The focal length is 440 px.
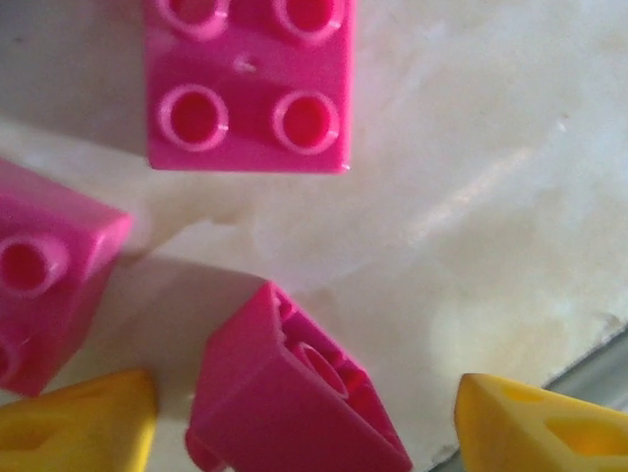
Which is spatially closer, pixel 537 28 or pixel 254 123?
pixel 254 123

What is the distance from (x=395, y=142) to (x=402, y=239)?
0.02m

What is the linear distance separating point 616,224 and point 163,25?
0.10m

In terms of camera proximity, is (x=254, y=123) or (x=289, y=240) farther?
(x=289, y=240)

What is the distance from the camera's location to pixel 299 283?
9.4 centimetres

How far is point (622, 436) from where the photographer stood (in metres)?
0.07

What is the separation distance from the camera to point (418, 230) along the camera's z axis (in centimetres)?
9.5

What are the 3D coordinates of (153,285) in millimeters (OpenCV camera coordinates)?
(-33, 10, 90)

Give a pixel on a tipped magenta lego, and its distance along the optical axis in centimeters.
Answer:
(286,409), 6.7 centimeters

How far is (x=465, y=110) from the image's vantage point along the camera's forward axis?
9.2 cm

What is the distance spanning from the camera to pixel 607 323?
10.7 centimetres

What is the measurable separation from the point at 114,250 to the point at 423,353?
0.07 m

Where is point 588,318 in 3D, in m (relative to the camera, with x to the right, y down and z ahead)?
(0.065, 0.020, 0.106)

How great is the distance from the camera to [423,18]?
0.284 feet

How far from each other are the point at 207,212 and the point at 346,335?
40mm

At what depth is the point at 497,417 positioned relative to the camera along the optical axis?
77 mm

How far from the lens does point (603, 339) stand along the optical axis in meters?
0.11

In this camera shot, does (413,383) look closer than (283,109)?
No
